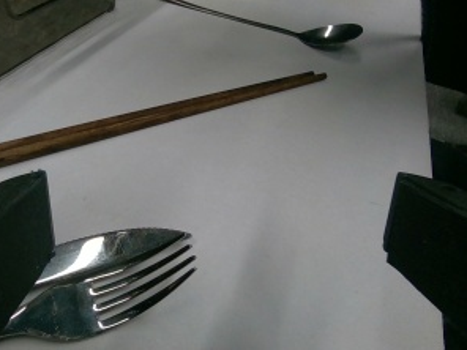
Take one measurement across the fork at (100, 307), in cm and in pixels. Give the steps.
Actual size: about 2.1 cm
Edge pixels: (91, 278), (107, 330)
Apparent size = sqrt((107 - 91)^2 + (330 - 278)^2) = 54 px
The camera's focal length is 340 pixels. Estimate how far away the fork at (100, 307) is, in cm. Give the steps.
Depth = focal length * actual size / apparent size = 340 * 2.1 / 54 = 13.2 cm
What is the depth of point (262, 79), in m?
0.252
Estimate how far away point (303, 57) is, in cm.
28.0
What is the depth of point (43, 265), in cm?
8.3
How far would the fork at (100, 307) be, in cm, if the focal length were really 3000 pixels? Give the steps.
Depth = focal length * actual size / apparent size = 3000 * 2.1 / 54 = 116.7 cm
